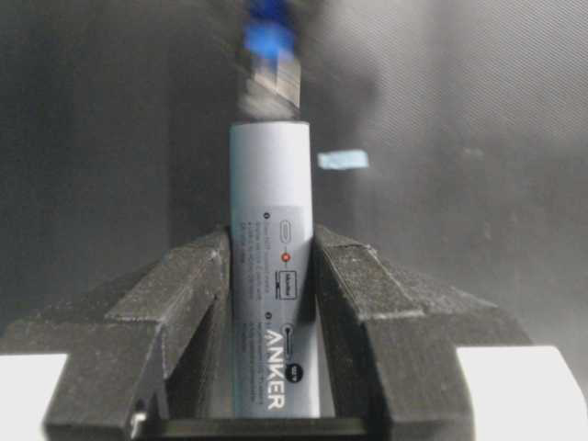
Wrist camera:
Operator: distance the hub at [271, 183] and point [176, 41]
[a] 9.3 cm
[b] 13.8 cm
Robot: [a] 9.3 cm
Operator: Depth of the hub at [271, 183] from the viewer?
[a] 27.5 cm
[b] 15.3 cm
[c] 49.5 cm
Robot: [b] 15.3 cm
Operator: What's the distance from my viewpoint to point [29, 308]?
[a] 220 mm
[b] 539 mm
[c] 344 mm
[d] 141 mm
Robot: [a] 220 mm
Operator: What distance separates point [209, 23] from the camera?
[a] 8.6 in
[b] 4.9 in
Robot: [a] 8.6 in
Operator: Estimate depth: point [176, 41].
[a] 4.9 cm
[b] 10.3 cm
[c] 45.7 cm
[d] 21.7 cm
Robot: [d] 21.7 cm
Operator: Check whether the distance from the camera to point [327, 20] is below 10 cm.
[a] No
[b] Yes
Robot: [a] No
